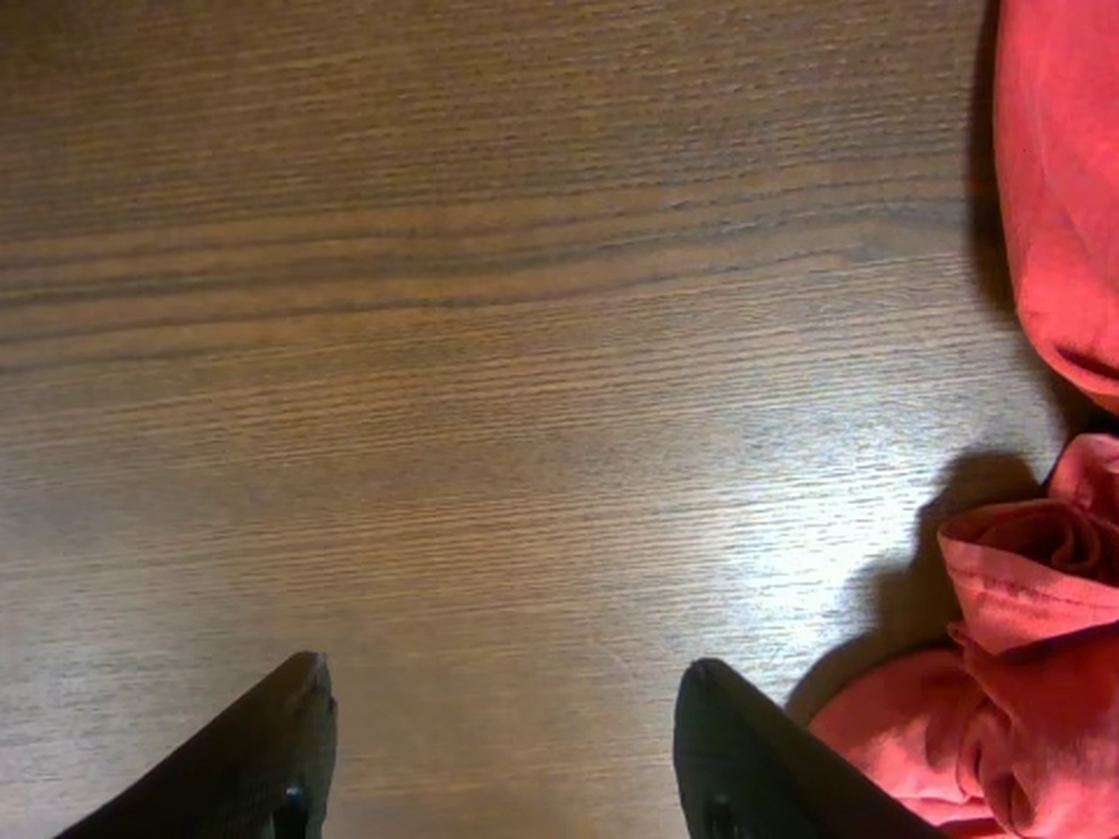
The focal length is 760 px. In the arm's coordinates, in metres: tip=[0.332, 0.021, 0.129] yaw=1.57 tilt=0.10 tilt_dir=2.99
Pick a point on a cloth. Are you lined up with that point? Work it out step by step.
Cloth: pixel (1057, 730)
Spot straight below the gripper: (499, 384)
Gap right in the image ~ 0.159 m
Gap up in the image ~ -0.087 m
Image right, in the arm's axes = (cos(yaw), sin(yaw)) = (cos(1.57), sin(1.57)) = (0.001, 1.000)
Image up, in the arm's axes = (-sin(yaw), cos(yaw)) = (-1.000, 0.001)
Move = gap right * image right + gap up * image up = 0.159 * (0.001, 1.000) + (-0.087) * (-1.000, 0.001) = (0.087, 0.159) m
Goal = tip + move = (0.332, 0.021) + (0.087, 0.159) = (0.419, 0.180) m
Distance to move = sqrt(0.087**2 + 0.159**2) = 0.181 m
Lined up (within 0.02 m)? 0.181 >= 0.02, so no
